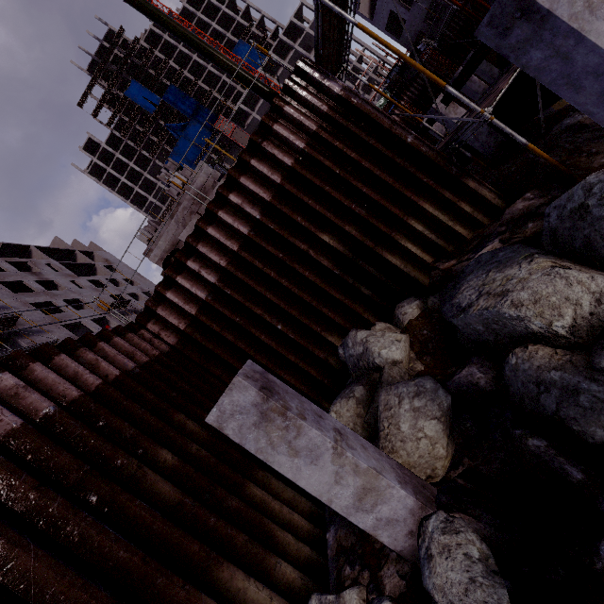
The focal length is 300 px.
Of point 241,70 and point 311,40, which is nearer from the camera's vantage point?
point 241,70

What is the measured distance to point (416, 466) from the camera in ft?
12.4

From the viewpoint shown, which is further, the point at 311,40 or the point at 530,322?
the point at 311,40

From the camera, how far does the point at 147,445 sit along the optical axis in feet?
15.9

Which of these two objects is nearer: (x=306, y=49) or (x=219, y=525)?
(x=219, y=525)

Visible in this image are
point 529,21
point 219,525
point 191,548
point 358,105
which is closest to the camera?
point 529,21

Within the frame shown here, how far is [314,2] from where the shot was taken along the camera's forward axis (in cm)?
590

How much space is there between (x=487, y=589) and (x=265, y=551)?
3.26 metres

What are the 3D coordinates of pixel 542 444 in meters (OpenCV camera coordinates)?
(2.51, 1.49, 3.16)

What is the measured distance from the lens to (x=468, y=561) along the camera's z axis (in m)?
2.51

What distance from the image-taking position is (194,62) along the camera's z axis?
69250mm

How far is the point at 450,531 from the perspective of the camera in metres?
2.77

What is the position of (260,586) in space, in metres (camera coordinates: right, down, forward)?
(-0.55, 3.73, 3.96)

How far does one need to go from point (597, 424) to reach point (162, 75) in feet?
301

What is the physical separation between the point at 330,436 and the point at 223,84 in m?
86.0

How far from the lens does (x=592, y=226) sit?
4.02 metres

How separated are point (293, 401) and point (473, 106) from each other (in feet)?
21.0

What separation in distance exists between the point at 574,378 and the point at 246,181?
7.15 metres

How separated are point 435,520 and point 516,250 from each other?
414cm

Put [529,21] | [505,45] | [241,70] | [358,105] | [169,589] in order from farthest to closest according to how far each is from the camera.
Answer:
[241,70], [358,105], [169,589], [505,45], [529,21]

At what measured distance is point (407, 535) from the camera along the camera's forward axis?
10.5 feet

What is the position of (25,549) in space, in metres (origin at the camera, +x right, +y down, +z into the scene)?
(-2.67, 2.39, 2.92)

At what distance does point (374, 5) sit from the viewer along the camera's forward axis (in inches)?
1459
